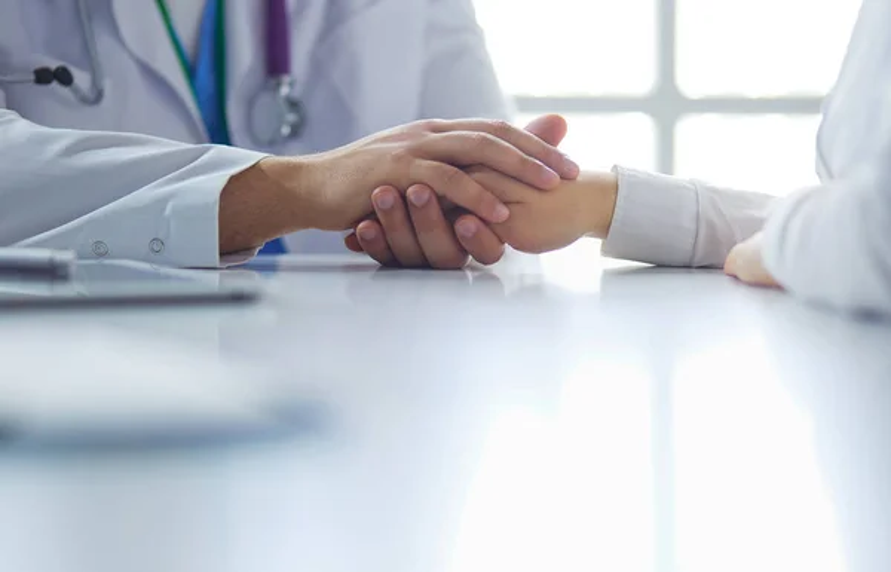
Of the stethoscope chest piece and the surface at x=101, y=183, the shallower in depth is the surface at x=101, y=183.
Of the surface at x=247, y=86 and the surface at x=373, y=208, the shallower in depth is the surface at x=373, y=208.
The stethoscope chest piece at x=276, y=112 and the surface at x=247, y=86 are 3 centimeters apart.
Seen from the camera, the surface at x=296, y=24 lies at a depth of 142 centimeters.
Between the surface at x=373, y=208 and the surface at x=101, y=183, the distance is 19 centimeters.
